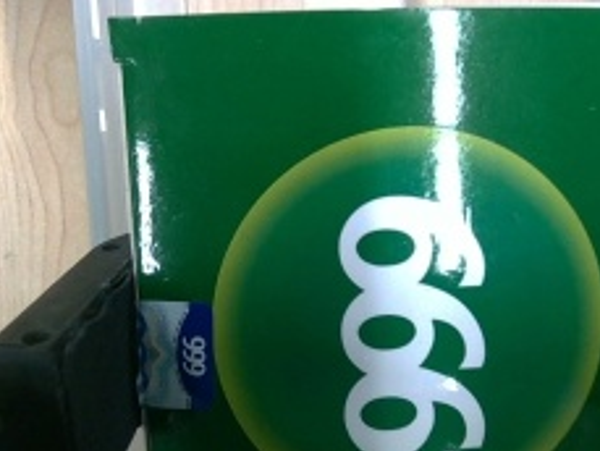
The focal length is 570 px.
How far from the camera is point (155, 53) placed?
2.85 inches

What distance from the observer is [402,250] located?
70 mm

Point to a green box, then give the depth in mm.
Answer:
[396, 274], 71 mm

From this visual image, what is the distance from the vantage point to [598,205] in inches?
2.73

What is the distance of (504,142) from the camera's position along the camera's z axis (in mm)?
69

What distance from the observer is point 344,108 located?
0.070 meters

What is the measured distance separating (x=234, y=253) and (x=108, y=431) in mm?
27

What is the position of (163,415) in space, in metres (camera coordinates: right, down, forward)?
(-0.018, 0.025, 0.078)

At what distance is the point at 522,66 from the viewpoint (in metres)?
0.067

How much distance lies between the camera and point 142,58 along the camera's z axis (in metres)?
0.073

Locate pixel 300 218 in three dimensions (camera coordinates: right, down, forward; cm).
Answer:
(0.0, -0.1, 7.2)

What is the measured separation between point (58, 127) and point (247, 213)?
147mm

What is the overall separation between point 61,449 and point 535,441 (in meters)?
0.058

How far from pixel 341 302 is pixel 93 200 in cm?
14.9

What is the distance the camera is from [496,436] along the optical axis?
7.3 cm
